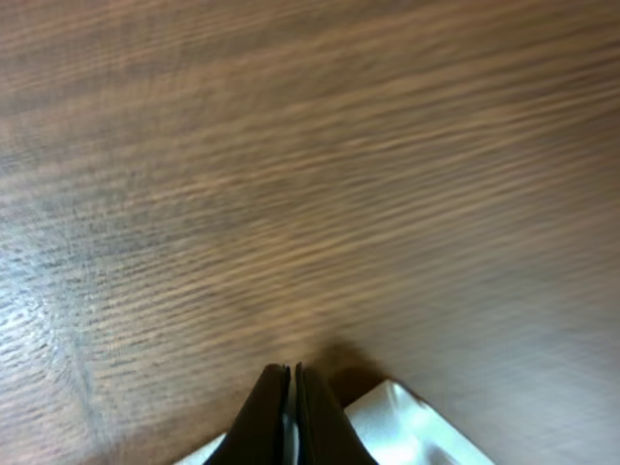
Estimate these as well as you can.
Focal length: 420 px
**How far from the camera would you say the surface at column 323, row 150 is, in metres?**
0.105 metres

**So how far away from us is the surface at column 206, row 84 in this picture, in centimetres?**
10.2 centimetres

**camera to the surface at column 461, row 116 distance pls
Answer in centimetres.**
10.7 centimetres

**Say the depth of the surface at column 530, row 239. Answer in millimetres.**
111 millimetres

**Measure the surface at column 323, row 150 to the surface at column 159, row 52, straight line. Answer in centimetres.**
4.7 centimetres

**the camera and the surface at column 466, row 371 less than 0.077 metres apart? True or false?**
false

